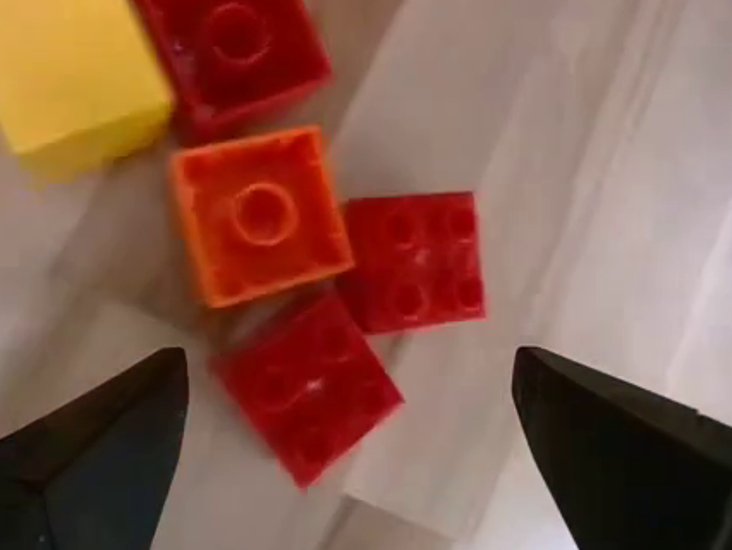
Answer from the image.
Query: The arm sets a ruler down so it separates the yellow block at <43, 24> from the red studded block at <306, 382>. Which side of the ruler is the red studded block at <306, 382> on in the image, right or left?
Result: right
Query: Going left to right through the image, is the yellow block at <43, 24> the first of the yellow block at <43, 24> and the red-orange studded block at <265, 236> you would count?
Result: yes
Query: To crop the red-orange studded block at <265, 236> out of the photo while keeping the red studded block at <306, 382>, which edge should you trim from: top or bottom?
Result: top
